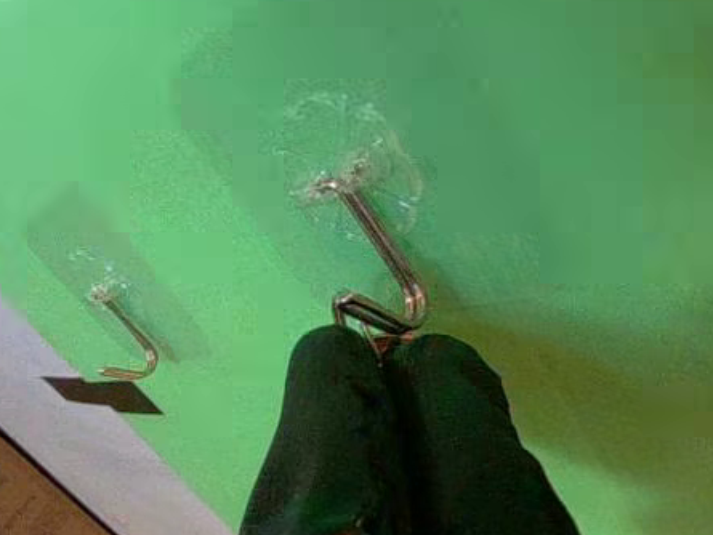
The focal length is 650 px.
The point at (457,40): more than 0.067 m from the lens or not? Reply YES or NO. YES.
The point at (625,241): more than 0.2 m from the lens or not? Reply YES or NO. NO.
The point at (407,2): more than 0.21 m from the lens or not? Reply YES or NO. NO.
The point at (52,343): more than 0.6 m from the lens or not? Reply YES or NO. NO.
